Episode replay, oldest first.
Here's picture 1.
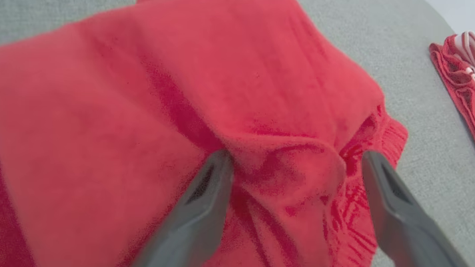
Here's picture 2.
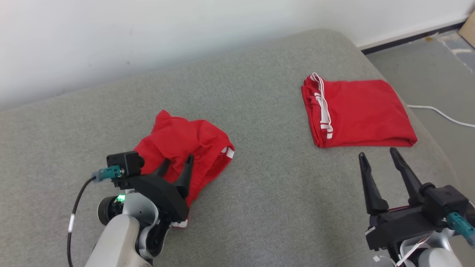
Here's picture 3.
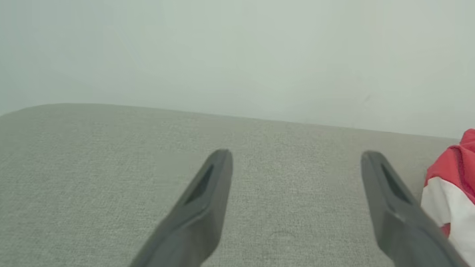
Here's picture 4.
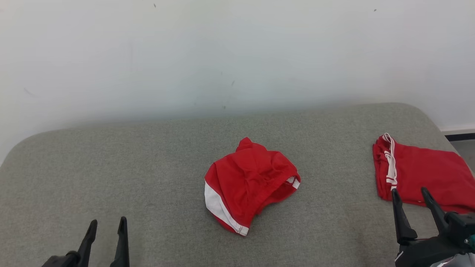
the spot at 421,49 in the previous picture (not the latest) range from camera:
23.1 inches
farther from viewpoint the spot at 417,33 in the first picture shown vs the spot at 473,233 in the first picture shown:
The spot at 417,33 in the first picture shown
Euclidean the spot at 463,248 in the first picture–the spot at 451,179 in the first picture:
2.2 inches
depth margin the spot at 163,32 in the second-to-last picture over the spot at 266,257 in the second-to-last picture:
14.0 inches
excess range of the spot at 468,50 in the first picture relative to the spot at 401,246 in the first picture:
9.9 inches
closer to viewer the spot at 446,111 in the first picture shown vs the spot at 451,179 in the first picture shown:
The spot at 451,179 in the first picture shown
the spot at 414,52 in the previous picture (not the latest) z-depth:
23.2 inches
